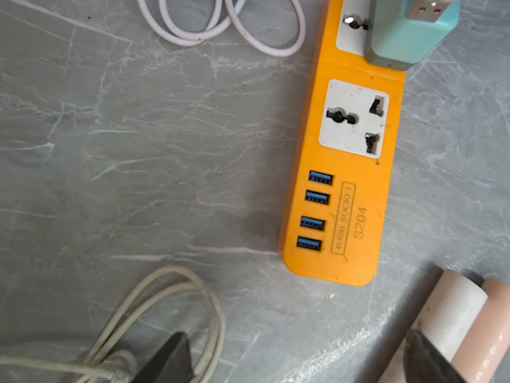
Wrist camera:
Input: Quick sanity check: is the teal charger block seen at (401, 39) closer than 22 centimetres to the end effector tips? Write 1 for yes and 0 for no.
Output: 1
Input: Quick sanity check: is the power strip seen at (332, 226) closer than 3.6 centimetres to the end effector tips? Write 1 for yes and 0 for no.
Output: 0
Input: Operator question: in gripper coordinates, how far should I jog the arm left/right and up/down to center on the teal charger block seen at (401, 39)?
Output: right 4.5 centimetres, then up 7.3 centimetres
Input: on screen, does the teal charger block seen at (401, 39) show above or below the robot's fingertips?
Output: above
